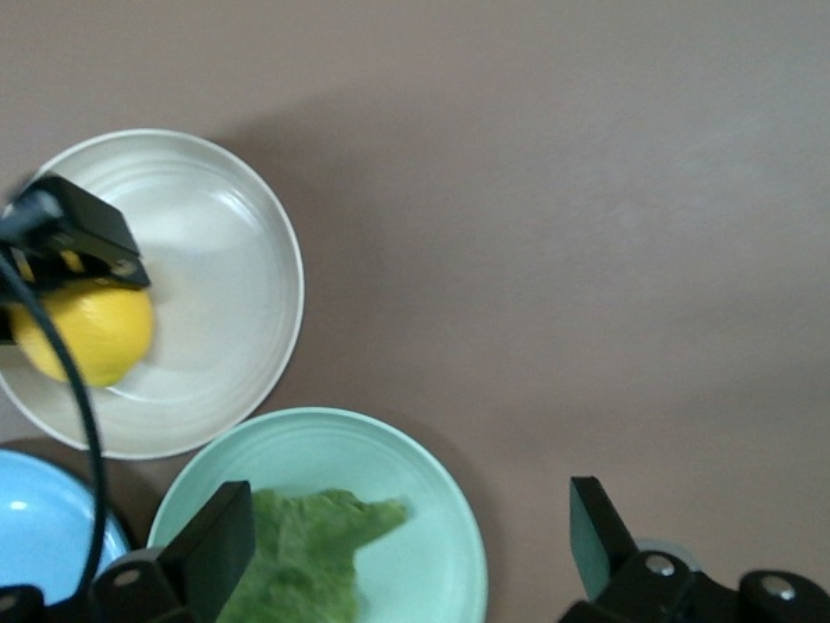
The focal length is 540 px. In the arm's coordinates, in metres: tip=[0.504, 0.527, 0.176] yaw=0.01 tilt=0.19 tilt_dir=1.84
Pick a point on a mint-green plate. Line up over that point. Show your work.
Mint-green plate: at (422, 573)
Going straight down, the gripper lands at: (443, 407)
Offset right in the picture ≈ -0.013 m
Offset up in the picture ≈ -0.092 m
Picture right, in the arm's axes = (cos(yaw), sin(yaw)) = (cos(0.01), sin(0.01)) = (1.000, 0.010)
Picture up, in the arm's axes = (-sin(yaw), cos(yaw)) = (-0.010, 1.000)
Move = offset right · picture right + offset up · picture up = -0.013 · (1.000, 0.010) + (-0.092) · (-0.010, 1.000) = (-0.012, -0.092) m
Goal = tip + move = (0.504, 0.527) + (-0.012, -0.092) = (0.492, 0.435) m
Distance to move = √((-0.012)² + (-0.092)²) = 0.093 m
Already lined up (within 0.02 m)? 0.093 ≥ 0.02, so no
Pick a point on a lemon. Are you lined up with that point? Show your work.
Lemon: at (103, 322)
Going straight down, the gripper lands at: (443, 407)
Offset right in the picture ≈ -0.185 m
Offset up in the picture ≈ 0.054 m
Picture right, in the arm's axes = (cos(yaw), sin(yaw)) = (cos(0.01), sin(0.01)) = (1.000, 0.010)
Picture up, in the arm's axes = (-sin(yaw), cos(yaw)) = (-0.010, 1.000)
Move = offset right · picture right + offset up · picture up = -0.185 · (1.000, 0.010) + 0.054 · (-0.010, 1.000) = (-0.186, 0.052) m
Goal = tip + move = (0.504, 0.527) + (-0.186, 0.052) = (0.318, 0.579) m
Distance to move = √((-0.186)² + 0.052²) = 0.193 m
Lined up (within 0.02 m)? 0.193 ≥ 0.02, so no
